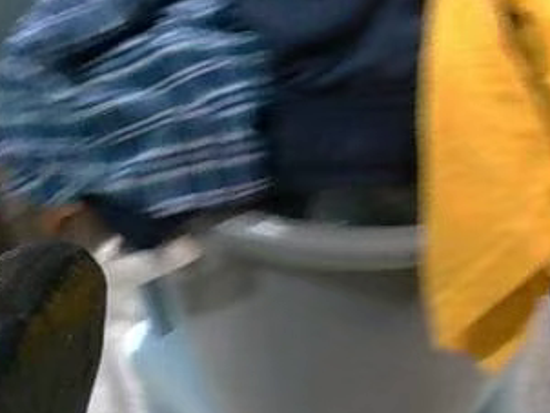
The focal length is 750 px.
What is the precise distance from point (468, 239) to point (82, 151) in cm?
17.9

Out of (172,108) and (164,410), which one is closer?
(172,108)

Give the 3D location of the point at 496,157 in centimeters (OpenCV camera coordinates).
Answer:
(9.7, -2.1, 32.2)

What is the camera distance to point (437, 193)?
332 mm

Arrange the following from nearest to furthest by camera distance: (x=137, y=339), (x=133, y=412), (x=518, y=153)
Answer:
(x=518, y=153) → (x=137, y=339) → (x=133, y=412)

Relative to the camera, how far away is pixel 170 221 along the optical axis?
1.145 feet

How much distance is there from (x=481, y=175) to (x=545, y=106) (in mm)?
54

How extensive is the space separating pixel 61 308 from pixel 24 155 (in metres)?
0.29

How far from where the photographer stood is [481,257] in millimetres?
328

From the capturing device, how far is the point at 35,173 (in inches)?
14.32

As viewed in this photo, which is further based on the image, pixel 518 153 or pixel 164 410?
pixel 164 410

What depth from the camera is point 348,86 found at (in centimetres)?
33.4

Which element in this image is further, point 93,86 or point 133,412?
point 133,412

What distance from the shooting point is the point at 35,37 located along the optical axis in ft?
1.13

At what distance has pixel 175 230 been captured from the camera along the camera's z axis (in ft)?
1.16

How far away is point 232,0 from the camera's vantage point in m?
0.38

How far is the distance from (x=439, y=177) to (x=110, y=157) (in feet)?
0.48

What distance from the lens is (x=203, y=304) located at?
45.0 centimetres

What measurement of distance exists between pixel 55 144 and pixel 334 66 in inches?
5.22

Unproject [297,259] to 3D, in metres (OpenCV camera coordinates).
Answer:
(0.011, 0.026, 0.350)

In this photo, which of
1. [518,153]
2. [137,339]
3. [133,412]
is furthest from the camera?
[133,412]

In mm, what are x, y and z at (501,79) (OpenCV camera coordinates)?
(101, -56, 330)

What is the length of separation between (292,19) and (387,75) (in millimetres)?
51
